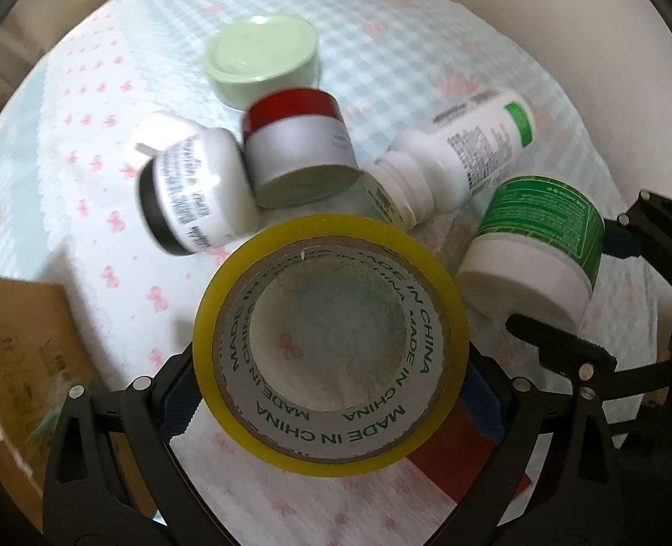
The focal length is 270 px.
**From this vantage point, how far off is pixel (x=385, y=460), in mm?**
80 millimetres

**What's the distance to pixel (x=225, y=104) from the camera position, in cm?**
12.6 centimetres

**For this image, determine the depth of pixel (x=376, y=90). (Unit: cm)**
13.7 centimetres

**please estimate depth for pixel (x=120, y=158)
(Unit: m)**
0.119 metres

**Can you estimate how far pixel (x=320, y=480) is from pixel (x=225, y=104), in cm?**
21.9 centimetres

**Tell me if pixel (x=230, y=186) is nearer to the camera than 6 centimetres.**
no

